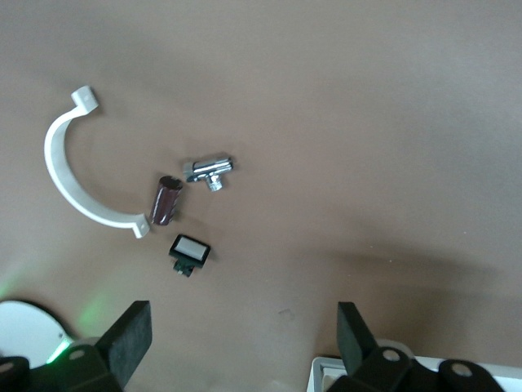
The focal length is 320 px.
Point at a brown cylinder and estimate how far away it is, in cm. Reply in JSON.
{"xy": [169, 185], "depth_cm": 38.8}
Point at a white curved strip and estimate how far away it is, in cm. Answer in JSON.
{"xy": [62, 175], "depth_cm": 41.2}
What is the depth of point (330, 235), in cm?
41.9
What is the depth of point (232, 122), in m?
0.361
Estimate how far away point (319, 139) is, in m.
0.357
